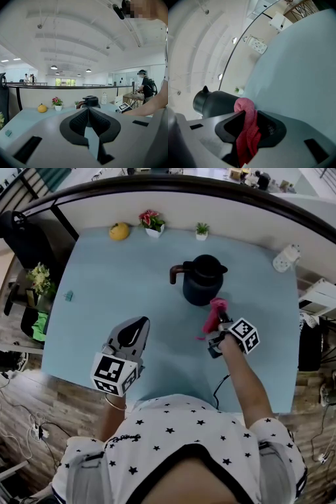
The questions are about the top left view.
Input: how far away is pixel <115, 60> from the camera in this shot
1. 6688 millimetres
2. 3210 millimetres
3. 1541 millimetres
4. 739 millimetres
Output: 2
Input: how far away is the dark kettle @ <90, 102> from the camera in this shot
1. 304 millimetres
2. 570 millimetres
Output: 1
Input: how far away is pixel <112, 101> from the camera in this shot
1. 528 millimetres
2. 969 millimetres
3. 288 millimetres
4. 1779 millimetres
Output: 2
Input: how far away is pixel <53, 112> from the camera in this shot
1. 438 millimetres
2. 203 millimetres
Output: 1
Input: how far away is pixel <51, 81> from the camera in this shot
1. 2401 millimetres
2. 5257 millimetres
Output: 2
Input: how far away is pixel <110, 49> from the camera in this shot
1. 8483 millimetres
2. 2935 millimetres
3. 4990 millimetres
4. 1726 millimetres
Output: 2
